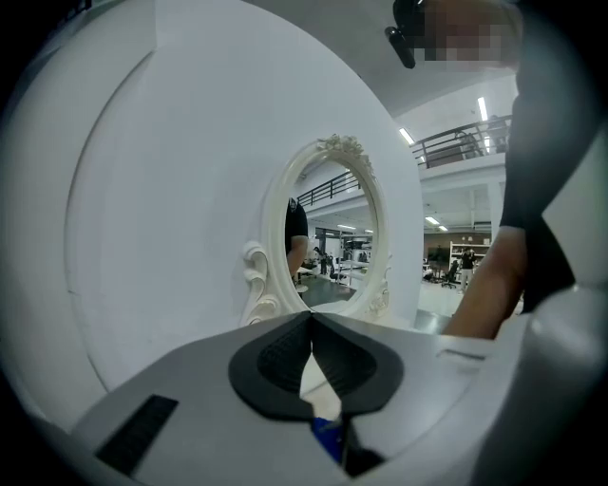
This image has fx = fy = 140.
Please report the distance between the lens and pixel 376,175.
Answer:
The camera is 62.0 centimeters from pixel 376,175.
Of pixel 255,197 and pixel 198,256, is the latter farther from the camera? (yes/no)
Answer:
no
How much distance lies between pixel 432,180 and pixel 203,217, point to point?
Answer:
About 361.1 centimeters, straight-line.
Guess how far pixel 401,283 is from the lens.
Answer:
Close to 74.8 centimeters.
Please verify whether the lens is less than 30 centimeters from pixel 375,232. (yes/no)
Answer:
no
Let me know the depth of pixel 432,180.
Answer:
About 222.3 centimeters from the camera.
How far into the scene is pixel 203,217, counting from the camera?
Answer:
29.6 centimeters.
